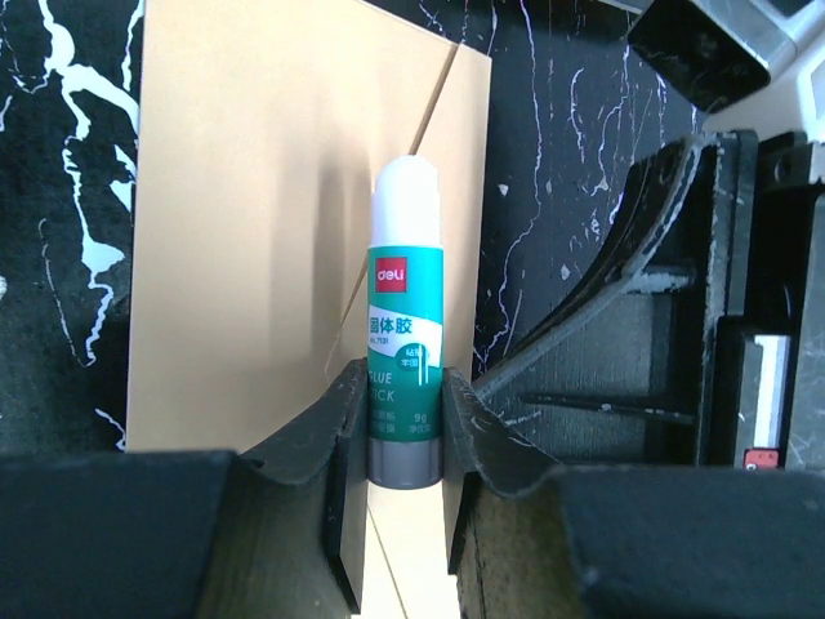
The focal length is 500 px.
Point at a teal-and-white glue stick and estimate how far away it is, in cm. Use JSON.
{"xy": [405, 299], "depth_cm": 12.1}
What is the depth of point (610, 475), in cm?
3.4
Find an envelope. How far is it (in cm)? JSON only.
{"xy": [279, 106], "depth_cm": 13.5}
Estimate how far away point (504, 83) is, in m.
0.187
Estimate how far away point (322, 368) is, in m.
0.147
